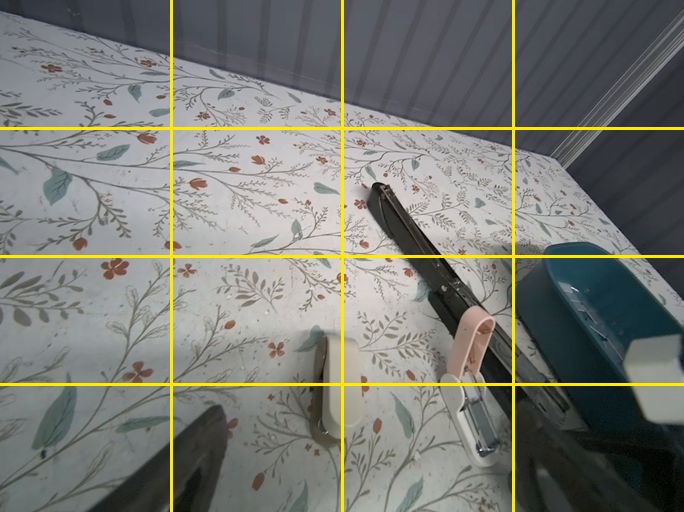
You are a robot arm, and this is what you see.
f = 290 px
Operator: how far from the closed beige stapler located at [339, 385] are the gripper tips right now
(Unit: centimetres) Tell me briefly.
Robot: 9.4 cm.
